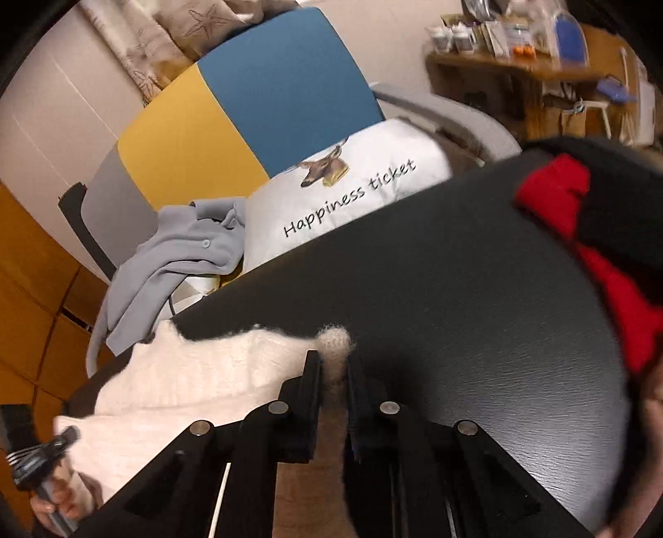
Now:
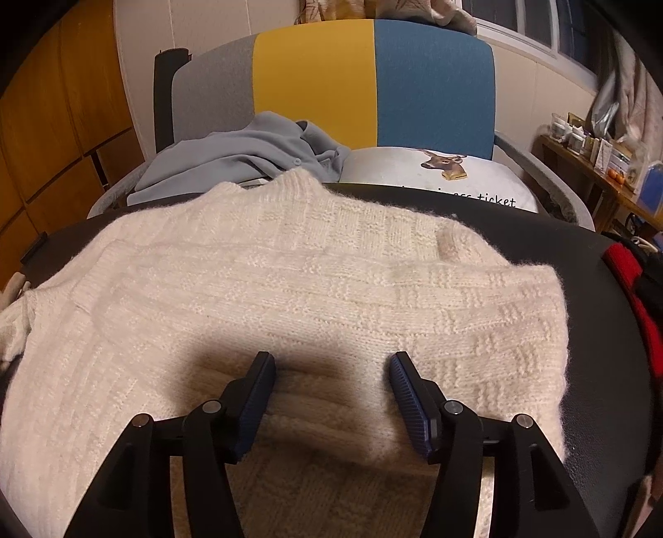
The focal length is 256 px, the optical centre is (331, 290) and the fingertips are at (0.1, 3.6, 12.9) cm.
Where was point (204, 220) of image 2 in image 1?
[136, 386]
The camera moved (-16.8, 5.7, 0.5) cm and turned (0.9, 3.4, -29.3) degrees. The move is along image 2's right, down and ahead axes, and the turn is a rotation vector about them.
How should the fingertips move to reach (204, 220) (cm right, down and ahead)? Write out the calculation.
In image 1: (136, 386)
Lens distortion: too large to triangulate
Depth ≈ 20.4 cm
Right of the camera ≈ -11.4 cm
Down from the camera ≈ -6.3 cm
From the fingertips = (right, down, depth) - fingertips = (-11.4, -6.3, 20.4) - (0.1, 3.6, 12.9) = (-11.5, -9.9, 7.5) cm
Is that point where the fingertips would close? no
